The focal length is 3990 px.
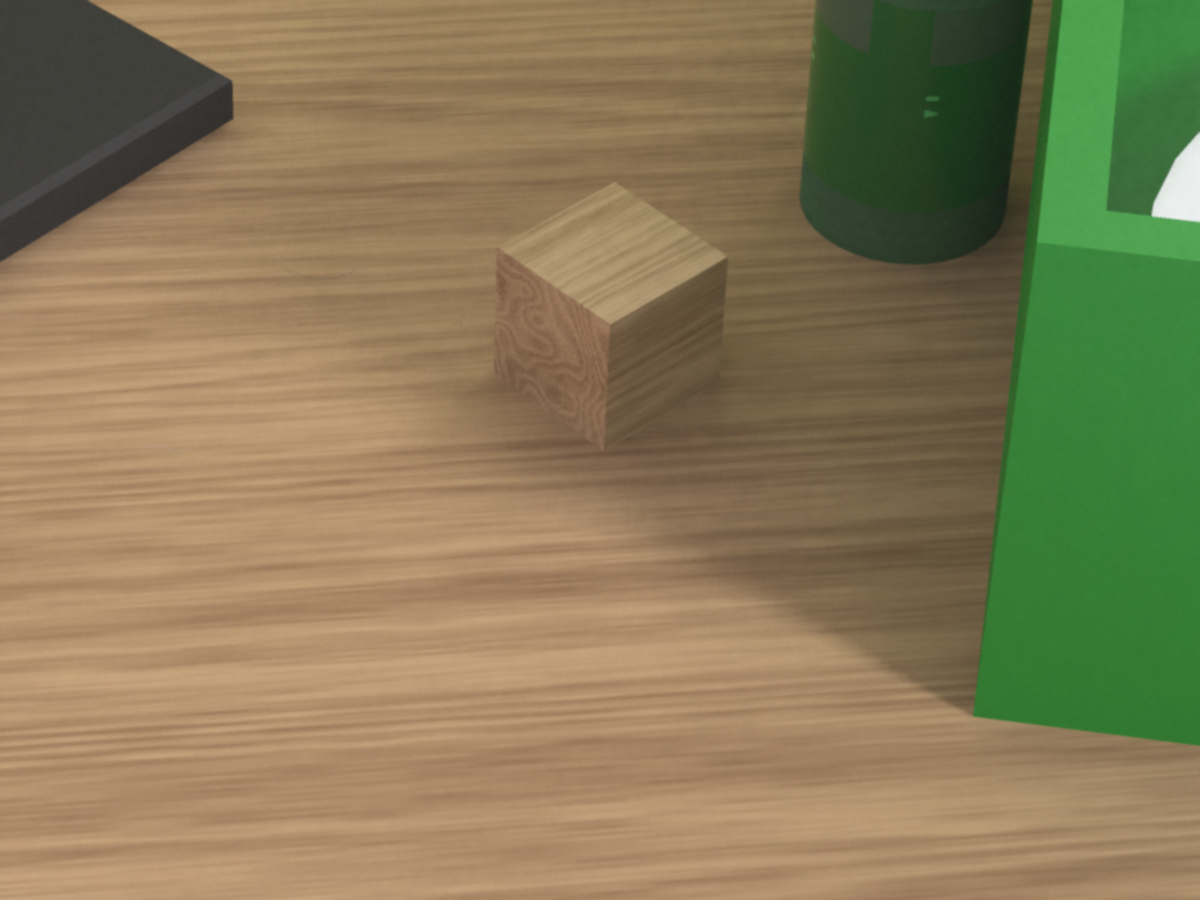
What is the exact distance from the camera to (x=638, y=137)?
0.94 meters

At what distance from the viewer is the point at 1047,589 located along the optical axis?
77.3cm

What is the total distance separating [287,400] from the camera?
2.837 ft

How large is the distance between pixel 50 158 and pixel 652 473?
0.531 feet

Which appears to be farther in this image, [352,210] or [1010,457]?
[352,210]

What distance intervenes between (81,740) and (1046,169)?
8.64 inches

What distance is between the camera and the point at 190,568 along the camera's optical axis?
0.82 m

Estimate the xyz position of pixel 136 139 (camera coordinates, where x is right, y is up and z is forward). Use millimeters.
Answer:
(-106, 71, 913)

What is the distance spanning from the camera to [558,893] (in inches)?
29.82

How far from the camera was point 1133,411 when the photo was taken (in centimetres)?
74.2

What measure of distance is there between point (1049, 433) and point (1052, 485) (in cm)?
1.3

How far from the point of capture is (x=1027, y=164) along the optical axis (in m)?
0.94

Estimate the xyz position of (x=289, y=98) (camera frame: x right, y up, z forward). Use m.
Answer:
(-0.074, 0.084, 0.949)

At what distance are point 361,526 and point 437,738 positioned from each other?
0.212ft

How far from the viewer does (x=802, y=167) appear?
0.92 m

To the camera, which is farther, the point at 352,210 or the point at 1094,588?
the point at 352,210

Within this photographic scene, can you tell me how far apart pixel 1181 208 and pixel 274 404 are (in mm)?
207

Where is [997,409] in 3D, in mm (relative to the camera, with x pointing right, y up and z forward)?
(87, 9, 871)

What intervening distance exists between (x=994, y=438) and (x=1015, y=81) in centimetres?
8.5

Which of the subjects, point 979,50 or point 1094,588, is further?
point 979,50

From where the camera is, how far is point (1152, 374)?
0.73 meters
